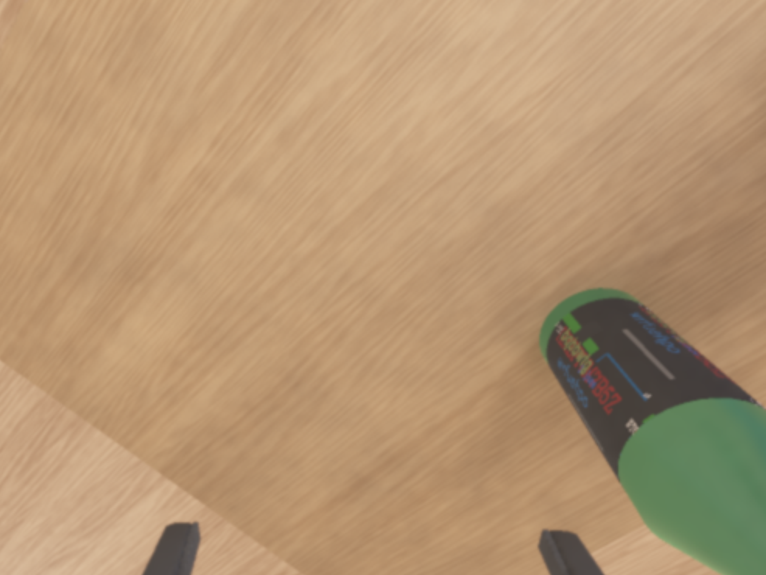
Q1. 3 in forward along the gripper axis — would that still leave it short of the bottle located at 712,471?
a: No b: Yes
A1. a

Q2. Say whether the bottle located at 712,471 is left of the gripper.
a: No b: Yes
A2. a

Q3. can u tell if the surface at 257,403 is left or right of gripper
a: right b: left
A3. b

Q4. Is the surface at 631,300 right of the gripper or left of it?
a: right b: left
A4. a

